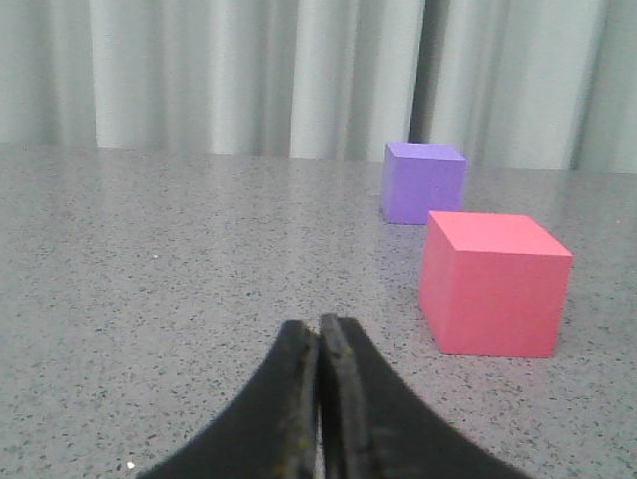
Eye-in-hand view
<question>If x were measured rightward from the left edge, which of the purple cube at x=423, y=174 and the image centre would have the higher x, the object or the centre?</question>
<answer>the object</answer>
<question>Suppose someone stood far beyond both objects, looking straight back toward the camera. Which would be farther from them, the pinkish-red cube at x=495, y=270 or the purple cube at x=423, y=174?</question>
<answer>the pinkish-red cube</answer>
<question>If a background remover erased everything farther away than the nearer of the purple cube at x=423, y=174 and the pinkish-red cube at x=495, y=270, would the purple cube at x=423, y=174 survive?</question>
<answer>no</answer>
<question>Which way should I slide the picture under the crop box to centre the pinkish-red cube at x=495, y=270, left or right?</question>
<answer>left</answer>
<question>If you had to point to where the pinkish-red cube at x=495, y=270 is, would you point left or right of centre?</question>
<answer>right</answer>
